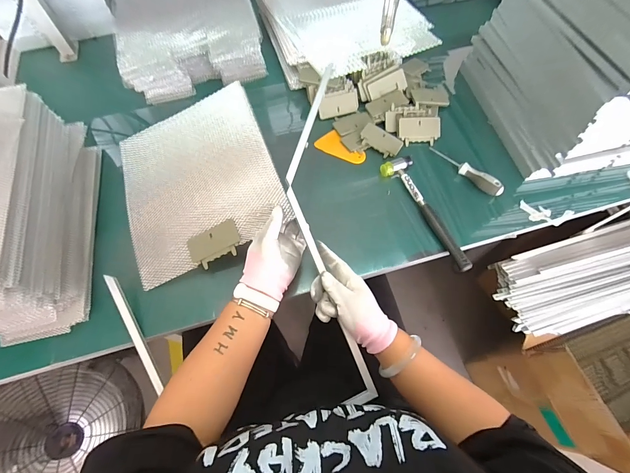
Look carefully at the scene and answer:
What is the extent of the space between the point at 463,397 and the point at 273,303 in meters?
0.28

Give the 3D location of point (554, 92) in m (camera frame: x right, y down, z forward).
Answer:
(0.388, -0.234, 0.499)

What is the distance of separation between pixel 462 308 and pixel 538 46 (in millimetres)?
890

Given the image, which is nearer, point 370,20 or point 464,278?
point 370,20

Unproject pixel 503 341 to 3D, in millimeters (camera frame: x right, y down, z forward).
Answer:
(658, 364, 1074)

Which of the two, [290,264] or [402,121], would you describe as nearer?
[290,264]

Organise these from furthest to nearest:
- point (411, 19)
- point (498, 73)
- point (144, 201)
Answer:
point (411, 19)
point (498, 73)
point (144, 201)

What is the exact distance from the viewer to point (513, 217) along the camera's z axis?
2.154 ft

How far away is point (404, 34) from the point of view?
684 mm

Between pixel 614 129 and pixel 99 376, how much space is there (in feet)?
4.32

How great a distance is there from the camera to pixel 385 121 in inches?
25.53

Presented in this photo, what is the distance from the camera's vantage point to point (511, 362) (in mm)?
862

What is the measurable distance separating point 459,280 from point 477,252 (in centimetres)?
12.8

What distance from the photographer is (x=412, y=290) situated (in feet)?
4.03

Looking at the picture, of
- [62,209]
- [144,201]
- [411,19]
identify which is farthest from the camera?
[411,19]

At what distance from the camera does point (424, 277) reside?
3.991ft

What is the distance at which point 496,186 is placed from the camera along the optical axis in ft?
1.85

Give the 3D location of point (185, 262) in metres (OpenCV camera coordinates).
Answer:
(-0.209, 0.042, 0.496)

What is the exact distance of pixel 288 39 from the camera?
2.188 ft

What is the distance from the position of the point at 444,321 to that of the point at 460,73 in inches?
34.07

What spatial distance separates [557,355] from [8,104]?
114.9cm

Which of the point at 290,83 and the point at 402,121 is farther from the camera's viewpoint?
the point at 290,83

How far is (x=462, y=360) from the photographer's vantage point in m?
1.15
